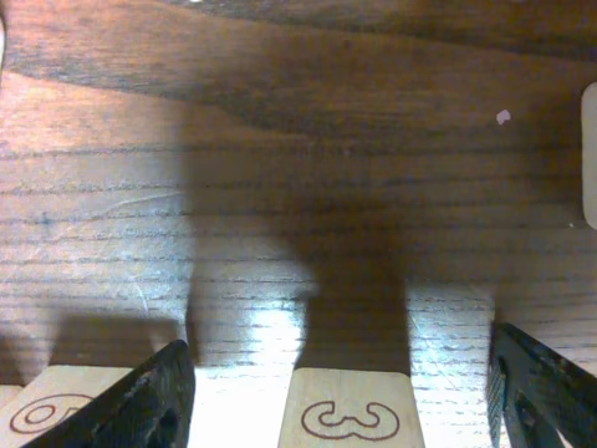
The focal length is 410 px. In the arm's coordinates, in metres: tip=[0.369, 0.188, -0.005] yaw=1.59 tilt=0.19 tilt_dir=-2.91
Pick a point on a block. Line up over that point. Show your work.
Block: pixel (351, 406)
Going straight down, the gripper lands at: (330, 370)
Error right in the picture ≈ 0.005 m
Error up in the picture ≈ -0.004 m
Picture right, in the arm's axes = (cos(yaw), sin(yaw)) = (cos(1.59), sin(1.59)) = (-0.019, 1.000)
Picture up, in the arm's axes = (-sin(yaw), cos(yaw)) = (-1.000, -0.019)
Move = error right × picture right + error up × picture up = 0.005 × (-0.019, 1.000) + (-0.004) × (-1.000, -0.019) = (0.004, 0.005) m
New position = tip + move = (0.369, 0.188) + (0.004, 0.005) = (0.373, 0.193) m
Distance to move = √(0.004² + 0.005²) = 0.006 m
Lined up already (within 0.02 m)? 0.006 < 0.02, so yes
